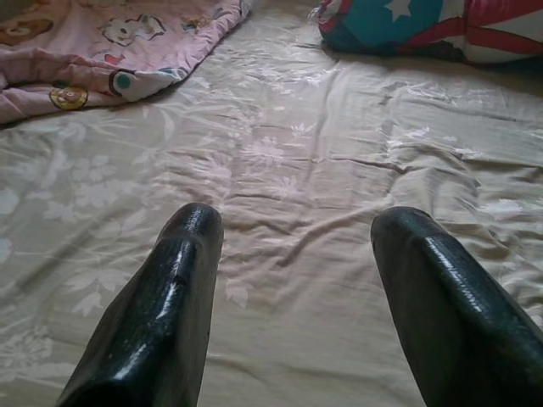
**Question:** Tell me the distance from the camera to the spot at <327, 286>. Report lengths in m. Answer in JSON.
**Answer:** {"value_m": 0.435}

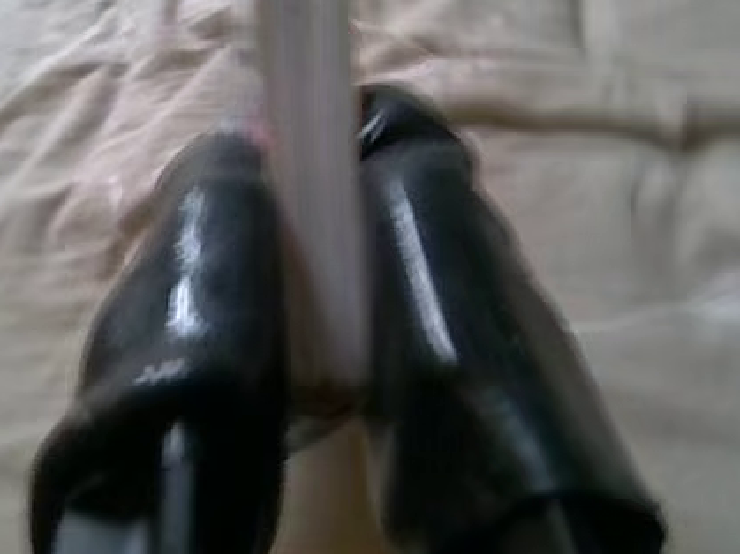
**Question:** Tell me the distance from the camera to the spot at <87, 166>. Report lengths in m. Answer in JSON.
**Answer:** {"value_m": 0.393}

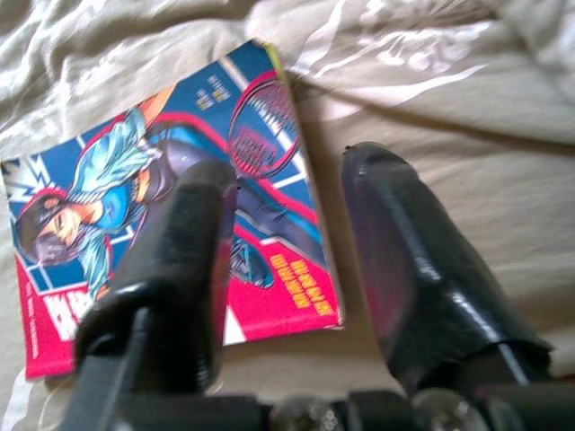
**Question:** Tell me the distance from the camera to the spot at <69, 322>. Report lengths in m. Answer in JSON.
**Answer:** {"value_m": 0.221}

